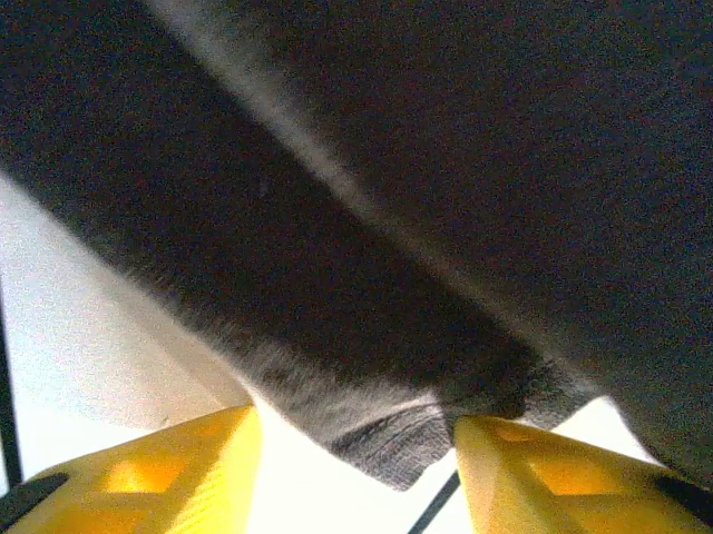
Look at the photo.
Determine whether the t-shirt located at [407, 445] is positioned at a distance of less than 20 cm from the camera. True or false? true
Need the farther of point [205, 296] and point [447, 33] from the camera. point [205, 296]
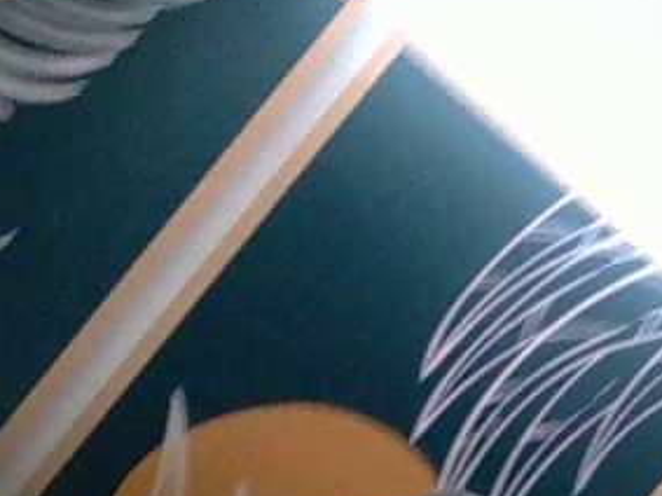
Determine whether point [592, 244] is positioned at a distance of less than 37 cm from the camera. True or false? false
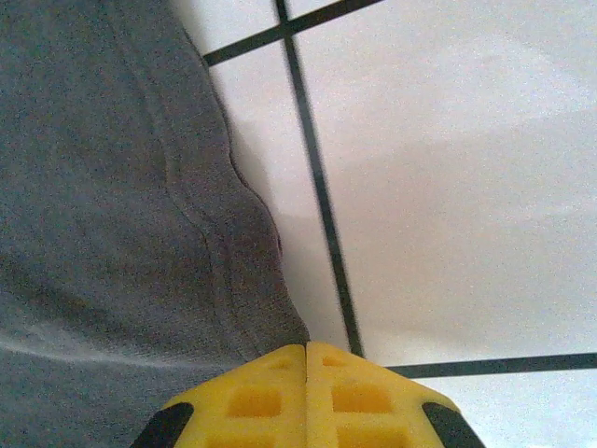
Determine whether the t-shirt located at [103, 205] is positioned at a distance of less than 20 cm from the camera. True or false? true
